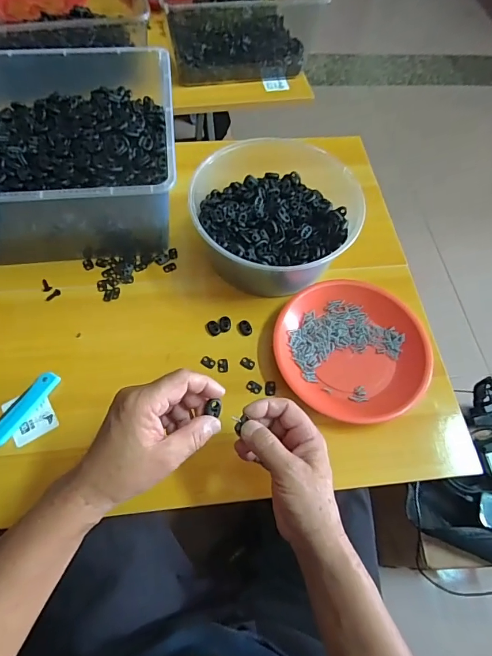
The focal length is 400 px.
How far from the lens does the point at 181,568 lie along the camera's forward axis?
524 millimetres

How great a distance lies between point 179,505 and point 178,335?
0.20m

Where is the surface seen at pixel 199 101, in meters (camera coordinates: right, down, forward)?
(-0.095, -0.457, 0.819)

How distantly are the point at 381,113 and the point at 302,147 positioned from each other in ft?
4.60

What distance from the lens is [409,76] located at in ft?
5.71

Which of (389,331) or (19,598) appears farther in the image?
(389,331)

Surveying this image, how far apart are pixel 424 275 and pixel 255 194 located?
1.03m

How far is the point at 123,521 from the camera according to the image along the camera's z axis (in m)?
0.48

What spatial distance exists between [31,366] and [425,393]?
48.3 cm

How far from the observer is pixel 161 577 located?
0.49m

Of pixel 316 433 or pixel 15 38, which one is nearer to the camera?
pixel 316 433

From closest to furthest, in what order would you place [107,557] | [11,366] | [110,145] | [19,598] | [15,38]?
[19,598]
[107,557]
[11,366]
[110,145]
[15,38]

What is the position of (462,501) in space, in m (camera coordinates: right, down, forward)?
(0.368, 0.294, 0.686)

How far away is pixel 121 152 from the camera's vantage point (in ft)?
1.79

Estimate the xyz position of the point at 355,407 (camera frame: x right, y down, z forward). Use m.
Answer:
(0.132, 0.096, 0.489)

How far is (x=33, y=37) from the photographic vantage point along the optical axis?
2.482 feet

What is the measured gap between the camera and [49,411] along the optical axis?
1.567ft

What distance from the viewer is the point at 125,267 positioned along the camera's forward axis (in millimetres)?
581

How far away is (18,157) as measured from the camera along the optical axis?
0.55 meters

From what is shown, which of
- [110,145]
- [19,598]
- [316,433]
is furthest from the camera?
[110,145]

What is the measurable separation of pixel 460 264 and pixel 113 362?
1199 mm

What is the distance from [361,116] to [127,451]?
6.127 feet

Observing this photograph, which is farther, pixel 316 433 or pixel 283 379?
pixel 283 379
